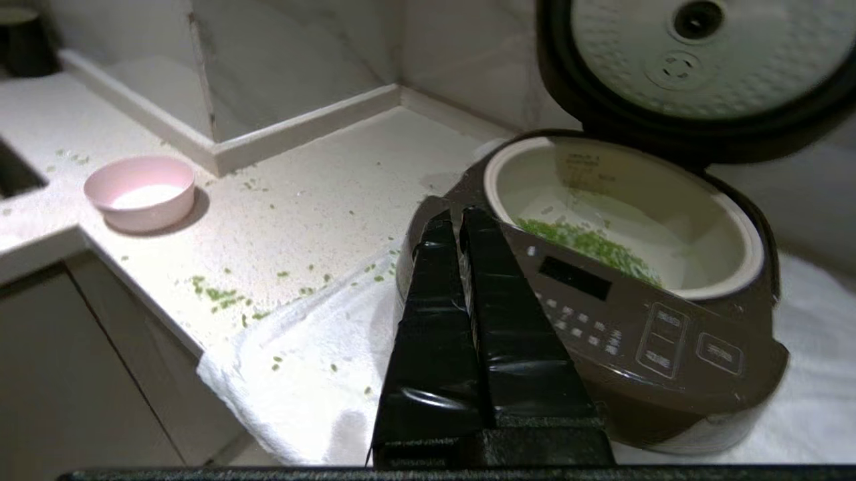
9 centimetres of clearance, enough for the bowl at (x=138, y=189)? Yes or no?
no

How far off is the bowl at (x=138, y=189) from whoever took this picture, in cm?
about 58 centimetres

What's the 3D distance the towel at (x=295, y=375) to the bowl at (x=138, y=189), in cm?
about 38 centimetres

